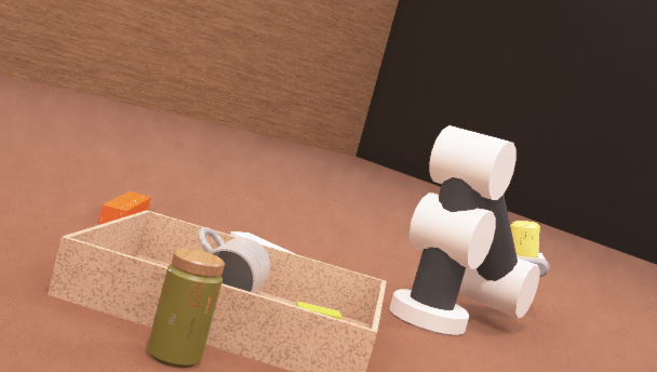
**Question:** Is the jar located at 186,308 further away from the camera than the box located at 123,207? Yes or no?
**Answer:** No

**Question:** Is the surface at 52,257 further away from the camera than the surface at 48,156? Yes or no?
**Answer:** No

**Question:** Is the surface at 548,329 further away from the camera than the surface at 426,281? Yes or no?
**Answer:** Yes

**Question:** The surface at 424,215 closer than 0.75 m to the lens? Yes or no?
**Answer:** No

